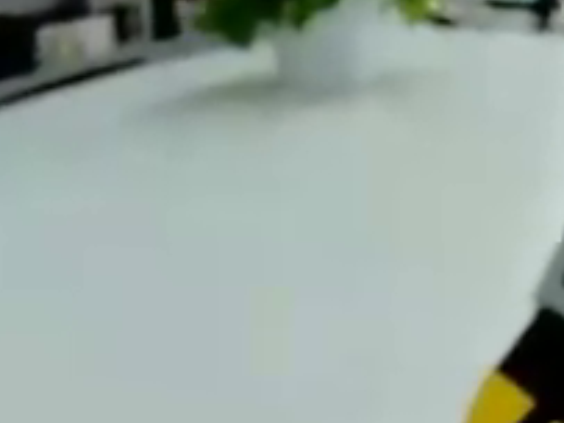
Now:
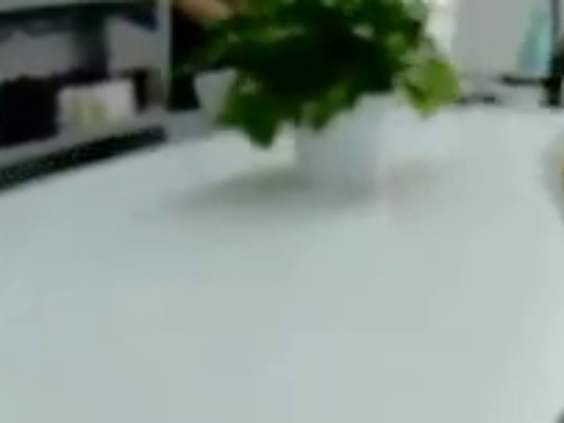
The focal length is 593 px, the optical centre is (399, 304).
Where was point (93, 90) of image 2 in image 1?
[72, 27]
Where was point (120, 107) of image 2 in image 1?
[100, 41]
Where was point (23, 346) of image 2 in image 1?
out of view
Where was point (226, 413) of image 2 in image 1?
[188, 286]
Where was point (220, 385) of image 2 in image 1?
[185, 261]
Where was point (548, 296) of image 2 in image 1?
[540, 180]
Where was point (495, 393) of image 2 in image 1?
[485, 263]
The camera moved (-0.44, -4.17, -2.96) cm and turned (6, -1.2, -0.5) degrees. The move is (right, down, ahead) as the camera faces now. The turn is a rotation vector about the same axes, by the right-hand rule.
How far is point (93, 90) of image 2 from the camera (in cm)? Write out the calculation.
Same point in image 1: (72, 27)
Lens distortion: too large to triangulate
Estimated depth ≈ 208.4 cm
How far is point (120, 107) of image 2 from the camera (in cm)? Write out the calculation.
Same point in image 1: (100, 41)
Lens distortion: too large to triangulate
Estimated depth ≈ 221.8 cm
